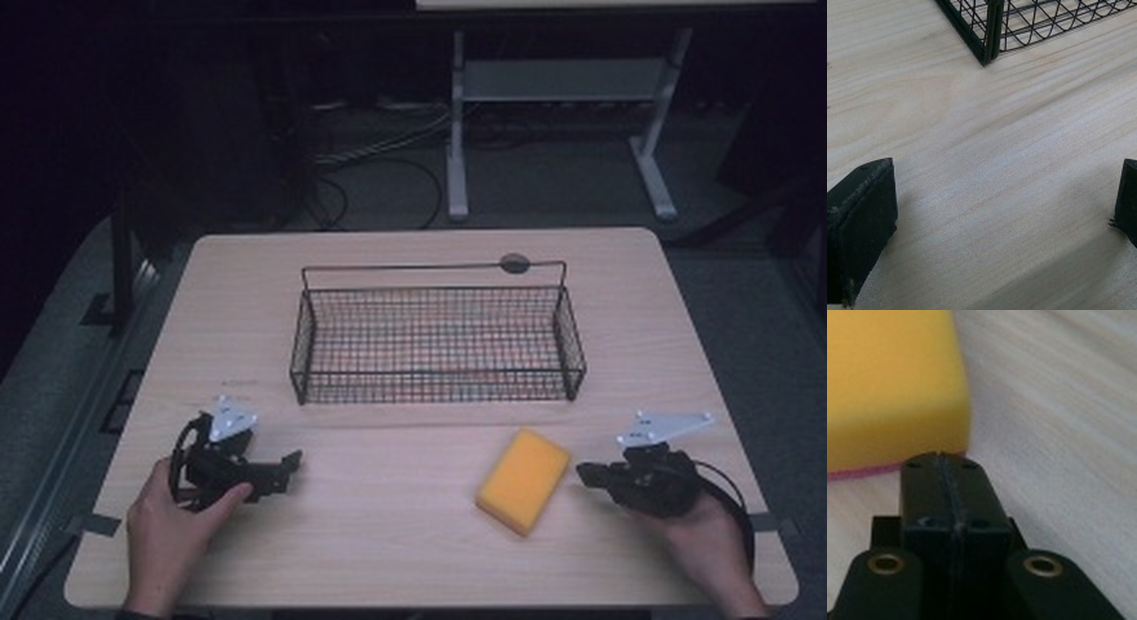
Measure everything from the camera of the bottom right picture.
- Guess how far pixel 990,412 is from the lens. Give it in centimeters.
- 14.3 centimeters
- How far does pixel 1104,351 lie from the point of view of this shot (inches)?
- 6.1 inches
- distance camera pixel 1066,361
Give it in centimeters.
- 15.2 centimeters
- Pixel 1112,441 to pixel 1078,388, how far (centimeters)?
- 2.0 centimeters
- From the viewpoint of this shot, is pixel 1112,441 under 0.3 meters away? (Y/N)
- Y
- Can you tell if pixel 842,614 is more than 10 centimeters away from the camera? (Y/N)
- N
